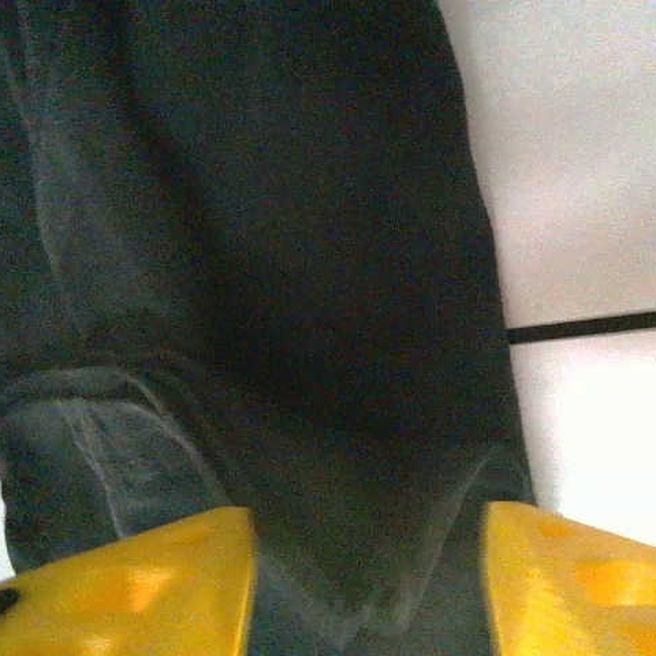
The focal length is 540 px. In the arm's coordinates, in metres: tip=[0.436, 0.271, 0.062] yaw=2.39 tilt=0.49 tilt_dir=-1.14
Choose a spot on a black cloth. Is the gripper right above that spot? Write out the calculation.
Black cloth: pixel (215, 201)
Spot straight below the gripper: (436, 442)
Offset right in the picture: about -0.055 m
Offset up in the picture: about 0.054 m
Picture right, in the arm's axes = (cos(yaw), sin(yaw)) = (cos(2.39), sin(2.39)) = (-0.731, 0.683)
Picture up, in the arm's axes = (-sin(yaw), cos(yaw)) = (-0.683, -0.731)
Move = offset right * picture right + offset up * picture up = -0.055 * (-0.731, 0.683) + 0.054 * (-0.683, -0.731) = (0.003, -0.077) m
Target = tip + move = (0.436, 0.271) + (0.003, -0.077) = (0.439, 0.194) m
Length of the move = sqrt(0.003^2 + (-0.077)^2) = 0.077 m
Lined up (within 0.02 m)? 0.077 >= 0.02, so no
